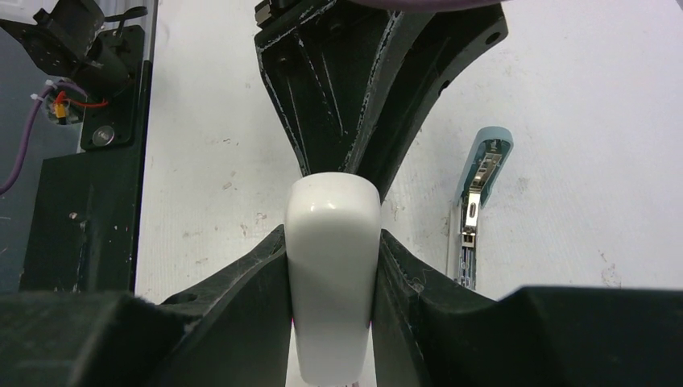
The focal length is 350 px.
How much farther off is the surface at (483, 218) than the surface at (362, 18)? In mm, please. Roughly is fine.
The surface at (483, 218) is 227 millimetres farther back.
Is the surface at (492, 200) nearer the camera than the surface at (225, 126), or is it the reverse?
It's the surface at (492, 200).
distance from camera to the surface at (476, 261)? In mm, please. Roughly is fine.
Its depth is about 337 millimetres.
whats closer to the camera the surface at (353, 293) or the surface at (38, 180)
The surface at (353, 293), by the look of it.
